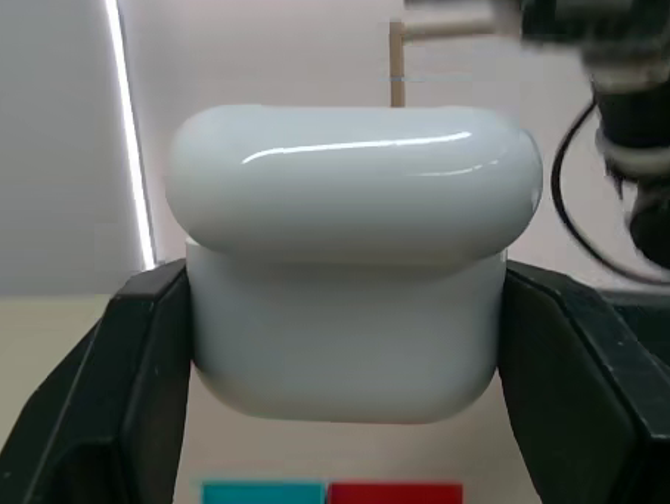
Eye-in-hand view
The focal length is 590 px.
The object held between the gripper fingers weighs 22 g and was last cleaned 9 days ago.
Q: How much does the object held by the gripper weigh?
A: The object held by the gripper weighs 22 g.
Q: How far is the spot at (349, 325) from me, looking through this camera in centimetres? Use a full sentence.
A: The z-distance from the camera to the spot at (349, 325) is 9 cm.
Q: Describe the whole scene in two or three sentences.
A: A glossy white, rounded object is held between two black gripper fingers in the middle of the view. Behind it are pale walls with a bright strip of light on the left and blurry dark equipment with a black cable on the right. Parts of a teal item and a red item show side by side at the bottom edge.
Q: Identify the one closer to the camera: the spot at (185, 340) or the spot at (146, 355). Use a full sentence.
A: In the comparison between the spot at (185, 340) and the spot at (146, 355), the closer to the camera is the spot at (146, 355).
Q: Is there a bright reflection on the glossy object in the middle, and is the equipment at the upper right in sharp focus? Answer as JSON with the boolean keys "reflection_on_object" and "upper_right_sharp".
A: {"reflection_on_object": true, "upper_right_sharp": false}
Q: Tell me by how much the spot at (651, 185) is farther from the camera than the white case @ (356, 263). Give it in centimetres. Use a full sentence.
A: The additional distance from the camera to the spot at (651, 185), beyond the white case @ (356, 263), is 23 cm.
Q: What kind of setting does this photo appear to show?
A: It appears to be an indoor robot workspace with pale walls and a light-coloured surface.
